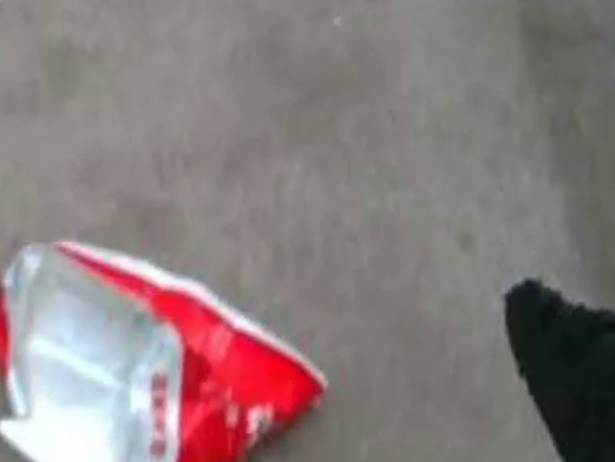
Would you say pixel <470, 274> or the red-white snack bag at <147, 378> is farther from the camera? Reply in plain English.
From the camera's viewpoint, the farther of pixel <470, 274> and the red-white snack bag at <147, 378> is pixel <470, 274>.

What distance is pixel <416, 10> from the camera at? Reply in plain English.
The range from the camera to pixel <416, 10> is 63.8 centimetres.

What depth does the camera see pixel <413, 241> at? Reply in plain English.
From the lens, pixel <413, 241> is about 46.5 centimetres away.

